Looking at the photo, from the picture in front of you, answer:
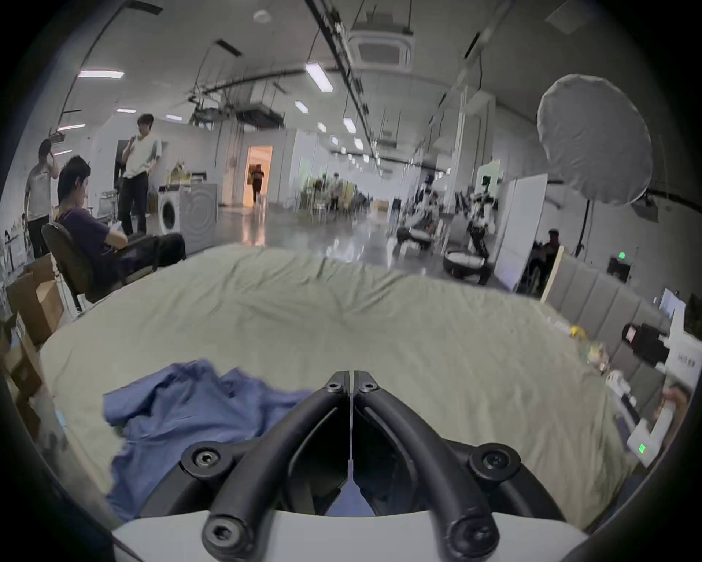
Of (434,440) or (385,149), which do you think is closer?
(434,440)

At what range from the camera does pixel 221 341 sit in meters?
0.37

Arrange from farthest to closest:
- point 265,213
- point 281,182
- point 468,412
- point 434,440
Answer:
point 281,182
point 265,213
point 468,412
point 434,440

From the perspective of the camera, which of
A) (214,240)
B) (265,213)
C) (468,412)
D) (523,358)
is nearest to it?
(468,412)

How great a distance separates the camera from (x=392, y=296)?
27.80 inches

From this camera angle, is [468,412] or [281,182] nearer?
[468,412]

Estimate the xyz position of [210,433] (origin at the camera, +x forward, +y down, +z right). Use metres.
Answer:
(0.192, 0.211, -0.195)

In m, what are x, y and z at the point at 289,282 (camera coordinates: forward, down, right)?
(0.668, 0.006, -0.202)

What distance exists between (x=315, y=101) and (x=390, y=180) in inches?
151.17

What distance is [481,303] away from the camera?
0.78m

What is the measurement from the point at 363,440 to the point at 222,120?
8.37m

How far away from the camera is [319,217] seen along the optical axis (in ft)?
16.66

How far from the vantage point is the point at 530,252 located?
80.63 inches

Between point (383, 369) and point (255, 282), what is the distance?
0.47 meters

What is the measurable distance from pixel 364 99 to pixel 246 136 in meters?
4.29

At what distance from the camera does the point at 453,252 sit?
8.830ft

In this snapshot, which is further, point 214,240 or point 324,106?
point 324,106

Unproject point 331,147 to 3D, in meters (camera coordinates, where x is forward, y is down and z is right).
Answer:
(6.301, -4.663, -0.696)

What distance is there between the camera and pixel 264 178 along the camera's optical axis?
613.3 centimetres

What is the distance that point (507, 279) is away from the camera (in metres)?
2.54

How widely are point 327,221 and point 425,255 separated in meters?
2.77

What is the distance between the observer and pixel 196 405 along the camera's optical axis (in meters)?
0.22

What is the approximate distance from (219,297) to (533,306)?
4.659 ft
